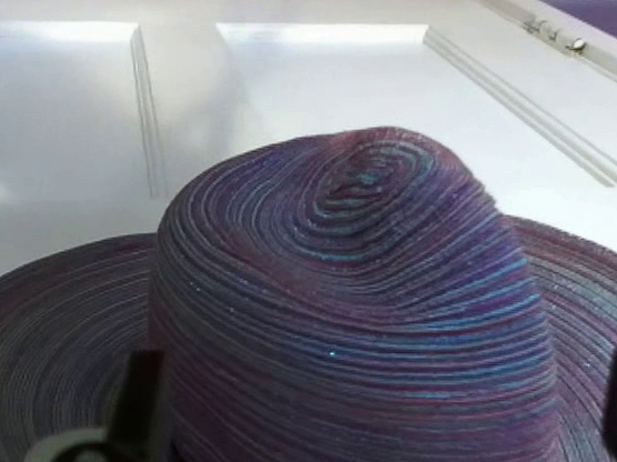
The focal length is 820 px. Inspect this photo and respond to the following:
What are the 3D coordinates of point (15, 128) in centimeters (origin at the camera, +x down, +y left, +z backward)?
(-9.8, 28.0, -76.2)

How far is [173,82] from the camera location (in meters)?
0.872

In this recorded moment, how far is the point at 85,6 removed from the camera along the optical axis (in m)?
1.167

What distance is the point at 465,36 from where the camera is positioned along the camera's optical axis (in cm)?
113.5

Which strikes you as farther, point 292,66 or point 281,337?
point 292,66

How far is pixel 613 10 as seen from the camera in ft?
4.634

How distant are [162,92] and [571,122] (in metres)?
0.400

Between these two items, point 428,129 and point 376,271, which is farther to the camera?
point 428,129

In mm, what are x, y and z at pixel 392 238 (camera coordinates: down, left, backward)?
(3, -28, -278)

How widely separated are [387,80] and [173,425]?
2.311ft

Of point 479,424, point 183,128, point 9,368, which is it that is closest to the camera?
point 479,424

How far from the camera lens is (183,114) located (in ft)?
2.586

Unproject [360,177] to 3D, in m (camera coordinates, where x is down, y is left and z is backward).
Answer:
(-0.020, -0.019, -0.317)

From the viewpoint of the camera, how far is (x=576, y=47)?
1044 millimetres

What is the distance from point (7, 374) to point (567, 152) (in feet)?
1.821

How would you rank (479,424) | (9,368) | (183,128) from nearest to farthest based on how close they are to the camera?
1. (479,424)
2. (9,368)
3. (183,128)

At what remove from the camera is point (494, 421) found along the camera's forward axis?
23.9 centimetres

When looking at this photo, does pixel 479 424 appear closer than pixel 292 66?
Yes

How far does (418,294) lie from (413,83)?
0.713m

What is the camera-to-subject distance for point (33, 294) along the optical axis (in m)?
0.418

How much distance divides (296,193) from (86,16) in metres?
0.876

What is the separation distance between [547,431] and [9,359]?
24.1cm

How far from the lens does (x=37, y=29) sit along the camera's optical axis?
3.507ft
